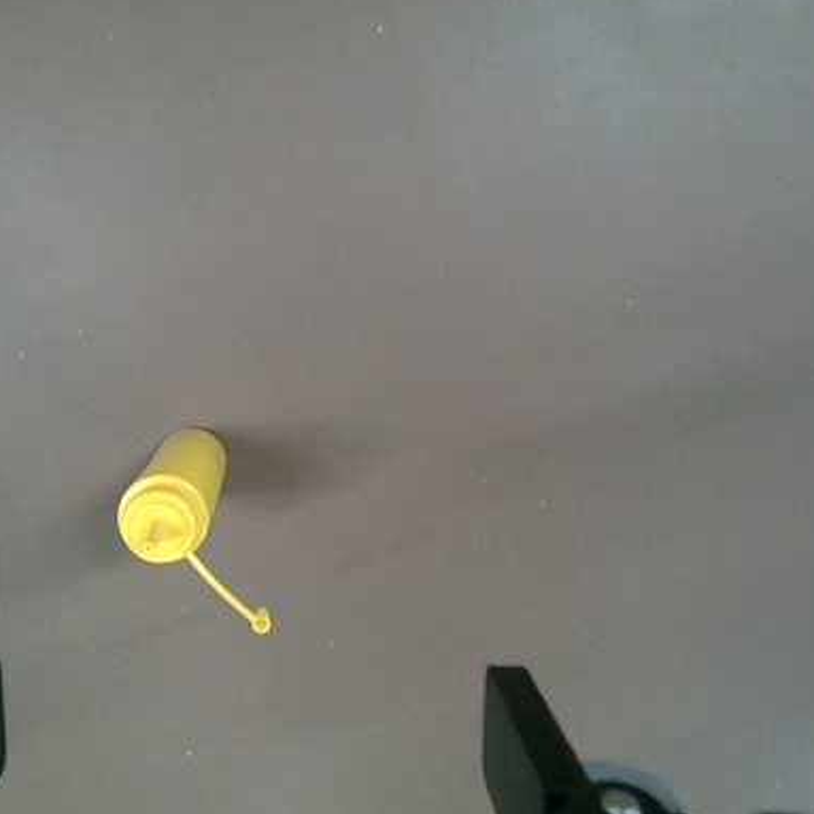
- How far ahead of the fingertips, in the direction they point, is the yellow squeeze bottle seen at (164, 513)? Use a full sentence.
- The along-axis distance from the fingertips to the yellow squeeze bottle seen at (164, 513) works out to 25.5 centimetres.
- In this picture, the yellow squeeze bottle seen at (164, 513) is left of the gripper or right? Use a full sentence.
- With the gripper as reference, the yellow squeeze bottle seen at (164, 513) sits to the left.
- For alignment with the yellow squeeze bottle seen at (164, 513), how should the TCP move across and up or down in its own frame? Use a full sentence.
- To line the gripper up with the yellow squeeze bottle seen at (164, 513) in its own frame, it should move 5.8 centimetres to the left and 3.6 centimetres down.
